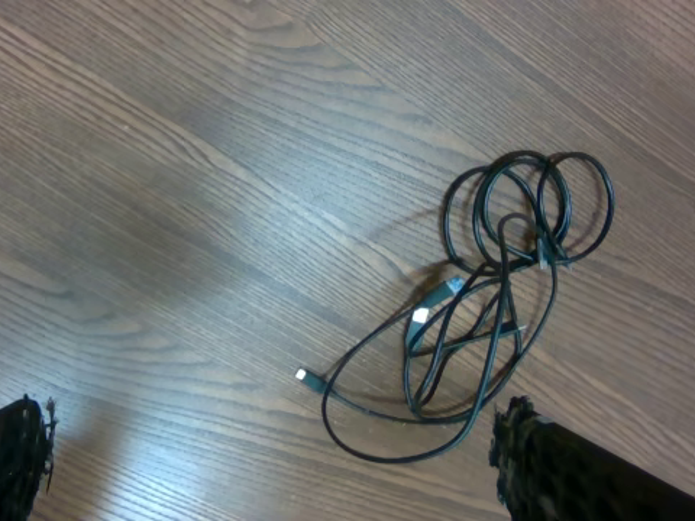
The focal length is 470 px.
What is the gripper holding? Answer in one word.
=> Nothing
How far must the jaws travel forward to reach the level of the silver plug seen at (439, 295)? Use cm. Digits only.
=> 31
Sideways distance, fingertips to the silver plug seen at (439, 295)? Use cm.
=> right: 15
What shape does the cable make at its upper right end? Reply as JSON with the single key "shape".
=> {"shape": "loops"}
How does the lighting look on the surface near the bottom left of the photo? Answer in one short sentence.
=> There is a bright, glossy reflection on the surface there.
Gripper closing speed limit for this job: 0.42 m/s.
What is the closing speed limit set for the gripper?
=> 0.42 m/s
